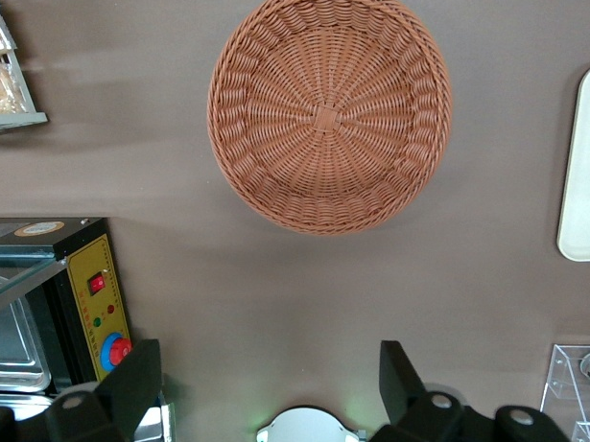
**Question:** Camera-to-pixel (x=259, y=71) range? No need to be exact.
**Answer:** 19 inches

**Question:** depth from camera for the black appliance
No need to be exact.
**Answer:** 21 inches

**Question:** Any idea how far pixel (x=432, y=59) is from pixel (x=222, y=254)? No need to be exact.
**Answer:** 15 inches

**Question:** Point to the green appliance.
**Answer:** no green appliance visible

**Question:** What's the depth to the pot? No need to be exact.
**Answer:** not in the image

